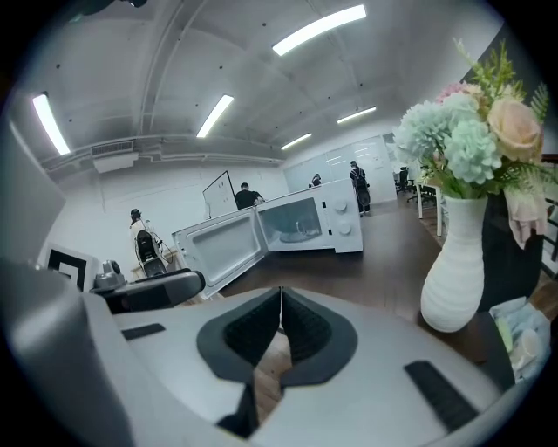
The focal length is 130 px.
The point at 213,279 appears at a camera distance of 0.413 m.
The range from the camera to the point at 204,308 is 0.066 m.
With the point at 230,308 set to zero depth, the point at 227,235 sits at 0.419 m.
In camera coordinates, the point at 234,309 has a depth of 0.070 m.
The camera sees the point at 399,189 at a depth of 3.779 m.
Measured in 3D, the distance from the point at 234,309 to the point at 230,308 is 0.003 m.
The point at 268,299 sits 0.089 m from the camera.
